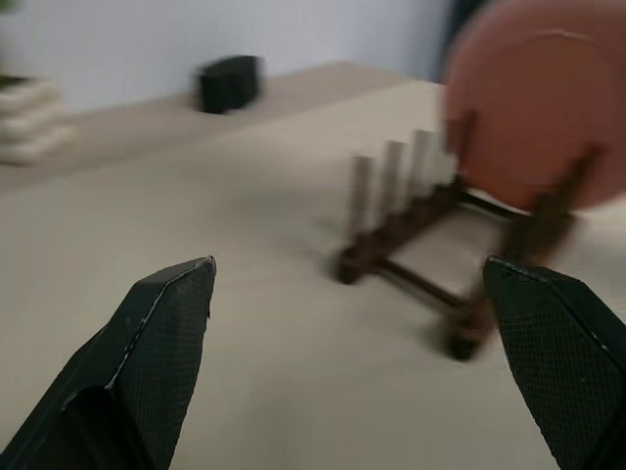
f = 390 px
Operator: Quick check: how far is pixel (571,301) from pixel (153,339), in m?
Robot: About 0.075 m.
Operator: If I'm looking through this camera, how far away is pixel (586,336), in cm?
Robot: Looks like 6.4 cm.
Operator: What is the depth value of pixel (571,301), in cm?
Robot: Roughly 7.1 cm from the viewpoint.
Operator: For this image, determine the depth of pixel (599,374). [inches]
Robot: The depth is 2.4 in.
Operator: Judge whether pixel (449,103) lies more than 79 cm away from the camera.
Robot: no
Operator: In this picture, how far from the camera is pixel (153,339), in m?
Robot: Around 0.066 m.
